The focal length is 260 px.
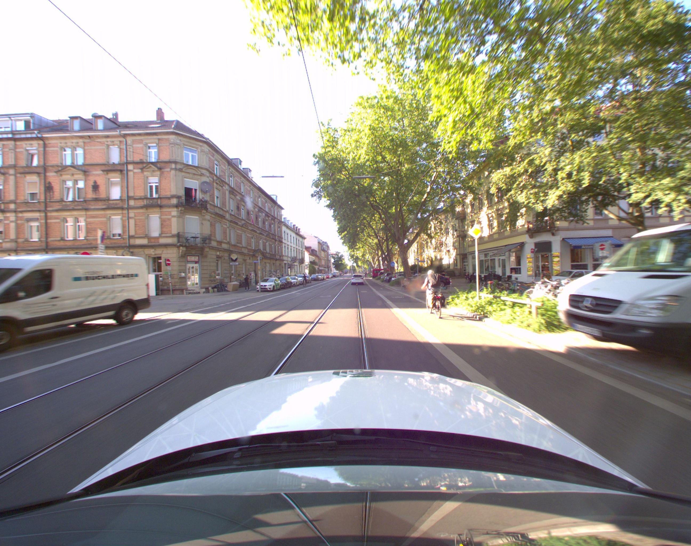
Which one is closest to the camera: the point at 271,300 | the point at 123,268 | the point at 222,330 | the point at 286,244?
the point at 222,330

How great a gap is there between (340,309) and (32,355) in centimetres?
862

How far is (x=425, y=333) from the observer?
6.50 m

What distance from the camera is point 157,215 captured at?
24.3 meters

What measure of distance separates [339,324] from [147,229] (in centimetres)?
2571

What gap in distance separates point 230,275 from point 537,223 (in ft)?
108

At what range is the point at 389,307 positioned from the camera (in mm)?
11663

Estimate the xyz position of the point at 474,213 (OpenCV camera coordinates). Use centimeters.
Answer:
(1750, -808, 3658)

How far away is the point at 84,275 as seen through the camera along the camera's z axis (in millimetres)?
8162

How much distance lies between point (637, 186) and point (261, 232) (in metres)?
40.6

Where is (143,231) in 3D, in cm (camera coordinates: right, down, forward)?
(-1951, -375, 2431)

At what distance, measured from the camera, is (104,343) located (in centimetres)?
670

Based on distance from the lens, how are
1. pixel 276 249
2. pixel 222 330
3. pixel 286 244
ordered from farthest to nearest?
pixel 286 244
pixel 276 249
pixel 222 330

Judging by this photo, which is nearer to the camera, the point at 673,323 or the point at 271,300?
the point at 673,323

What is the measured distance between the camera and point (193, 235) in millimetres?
25405

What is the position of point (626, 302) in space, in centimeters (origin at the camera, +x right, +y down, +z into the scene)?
(421, 46, 395)

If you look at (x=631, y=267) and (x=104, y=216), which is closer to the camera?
(x=631, y=267)

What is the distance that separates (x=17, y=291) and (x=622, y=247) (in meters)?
14.0

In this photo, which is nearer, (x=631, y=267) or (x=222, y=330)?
(x=631, y=267)

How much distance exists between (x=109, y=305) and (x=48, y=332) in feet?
5.92

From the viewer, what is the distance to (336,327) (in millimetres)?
7422

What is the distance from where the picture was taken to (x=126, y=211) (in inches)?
961

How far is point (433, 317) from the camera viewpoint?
28.8 ft
